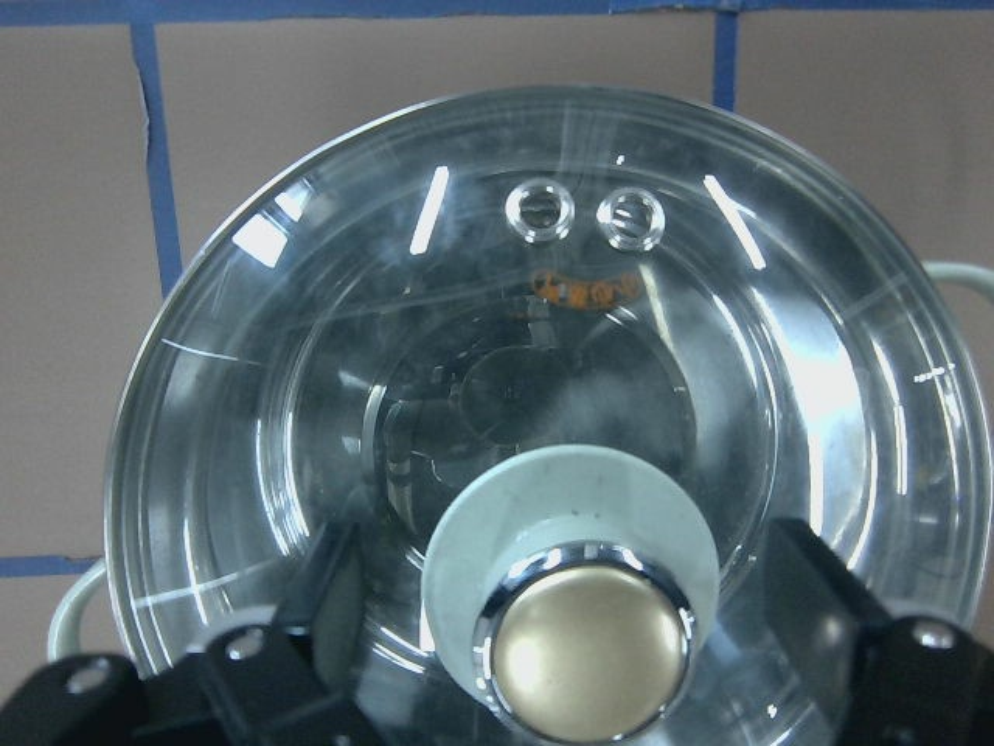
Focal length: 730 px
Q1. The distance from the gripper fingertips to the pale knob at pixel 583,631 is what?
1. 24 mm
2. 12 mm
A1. 1.

